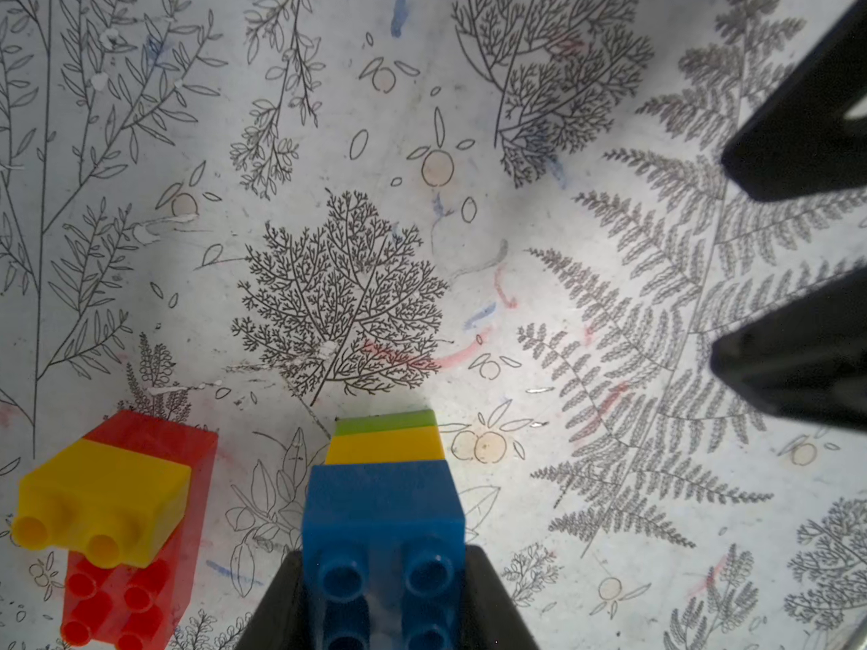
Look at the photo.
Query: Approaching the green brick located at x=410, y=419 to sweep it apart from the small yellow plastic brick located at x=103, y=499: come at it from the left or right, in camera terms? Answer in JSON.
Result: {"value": "left"}
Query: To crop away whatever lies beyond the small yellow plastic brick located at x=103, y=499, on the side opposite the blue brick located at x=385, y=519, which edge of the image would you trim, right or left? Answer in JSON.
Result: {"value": "left"}
